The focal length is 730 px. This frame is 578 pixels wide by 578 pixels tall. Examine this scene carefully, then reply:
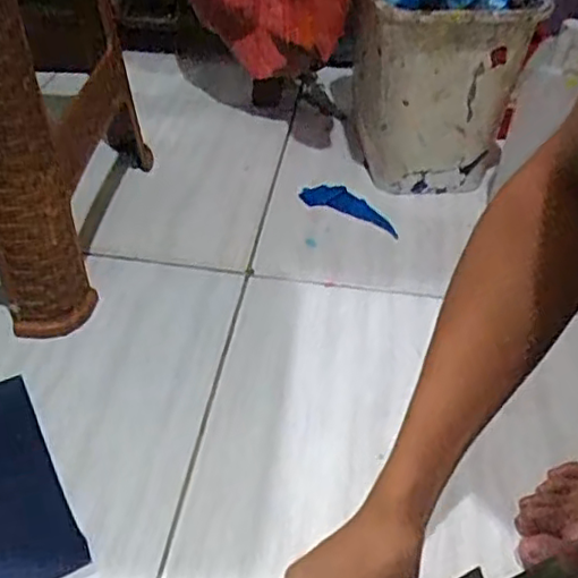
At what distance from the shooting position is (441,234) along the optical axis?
34.38 inches

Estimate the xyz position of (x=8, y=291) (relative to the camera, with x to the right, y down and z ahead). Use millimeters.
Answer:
(-267, 2, 684)

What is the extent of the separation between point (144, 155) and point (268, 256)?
29.9 centimetres

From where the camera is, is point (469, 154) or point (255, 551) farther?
point (469, 154)

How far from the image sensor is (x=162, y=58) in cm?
121.3

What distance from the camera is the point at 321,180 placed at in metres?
0.955

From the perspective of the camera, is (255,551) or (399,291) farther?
(399,291)

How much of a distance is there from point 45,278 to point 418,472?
0.424 m

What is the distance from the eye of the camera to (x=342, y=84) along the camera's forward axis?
1.199 meters

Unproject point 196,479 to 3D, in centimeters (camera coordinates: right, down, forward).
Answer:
(-7.6, 15.7, 59.9)

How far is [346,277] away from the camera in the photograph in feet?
2.660

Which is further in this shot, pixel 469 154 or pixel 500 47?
pixel 469 154

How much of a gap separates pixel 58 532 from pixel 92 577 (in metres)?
0.047

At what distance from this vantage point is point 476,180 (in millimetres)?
933

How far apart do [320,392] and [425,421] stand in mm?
243

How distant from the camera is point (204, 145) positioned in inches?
40.95

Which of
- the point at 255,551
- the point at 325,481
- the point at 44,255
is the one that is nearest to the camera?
the point at 255,551

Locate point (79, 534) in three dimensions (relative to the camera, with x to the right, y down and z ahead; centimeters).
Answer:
(-16.0, 18.7, 55.3)

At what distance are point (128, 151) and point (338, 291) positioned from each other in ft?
1.299

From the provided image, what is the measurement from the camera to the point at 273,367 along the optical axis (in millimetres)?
697

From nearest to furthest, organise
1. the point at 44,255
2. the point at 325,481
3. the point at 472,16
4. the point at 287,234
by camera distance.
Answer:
the point at 325,481 → the point at 44,255 → the point at 472,16 → the point at 287,234

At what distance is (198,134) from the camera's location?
3.480ft

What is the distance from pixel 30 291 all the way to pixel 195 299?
0.171m
